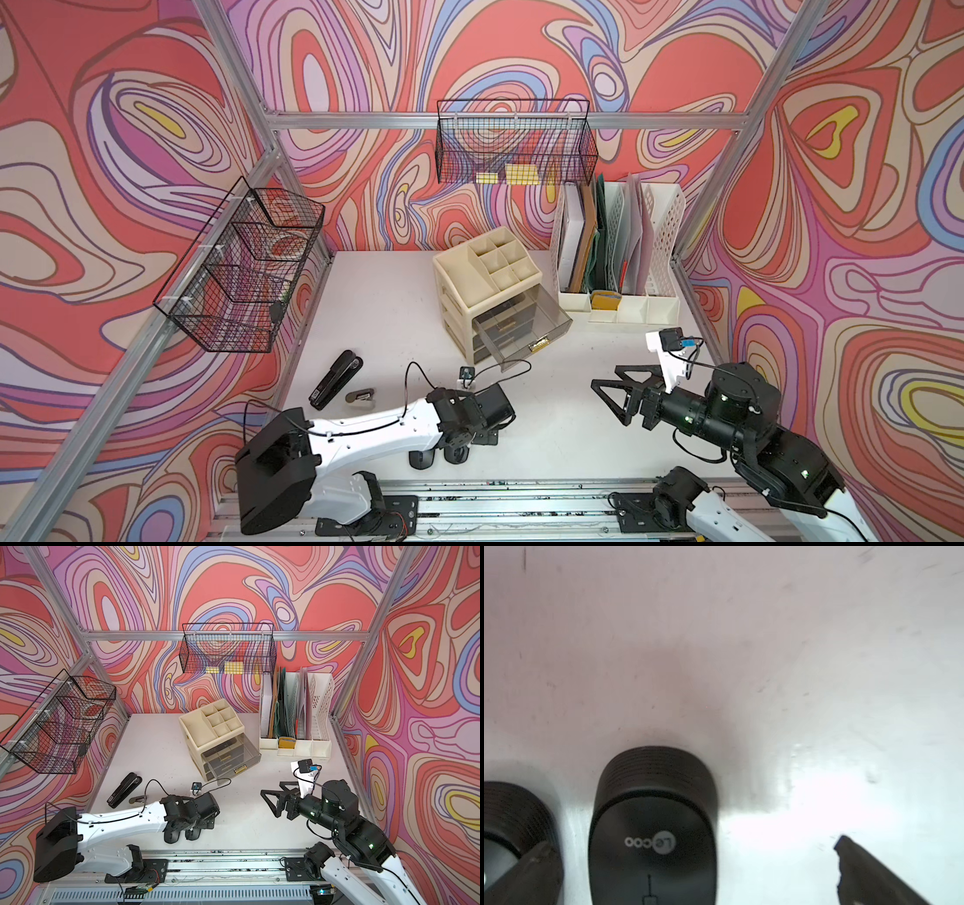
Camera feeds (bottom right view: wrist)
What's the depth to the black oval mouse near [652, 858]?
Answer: approx. 12.3 cm
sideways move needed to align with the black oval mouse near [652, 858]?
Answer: 1.8 cm left
